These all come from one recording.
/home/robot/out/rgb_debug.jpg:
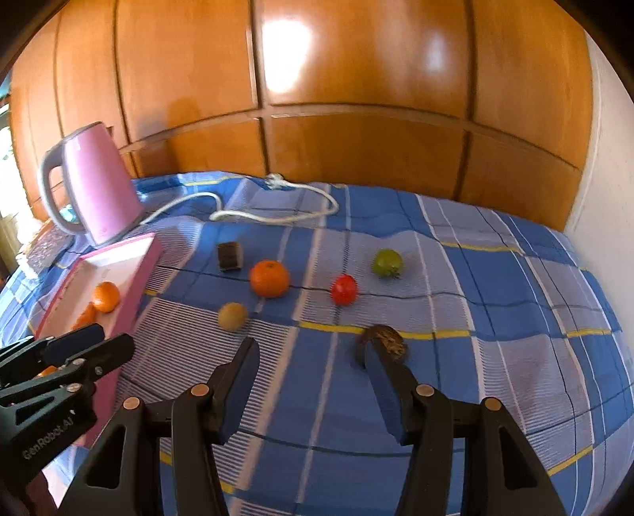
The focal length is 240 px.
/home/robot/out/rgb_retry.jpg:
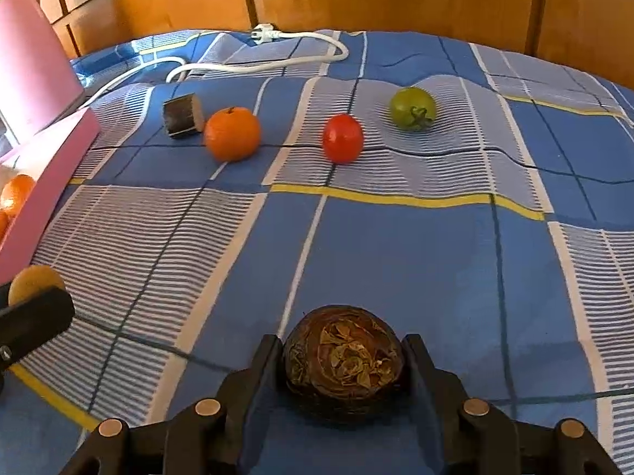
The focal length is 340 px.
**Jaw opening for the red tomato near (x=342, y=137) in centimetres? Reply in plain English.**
About 2.4 cm.

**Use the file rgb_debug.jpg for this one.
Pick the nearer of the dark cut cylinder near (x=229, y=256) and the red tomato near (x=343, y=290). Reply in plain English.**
The red tomato is closer to the camera.

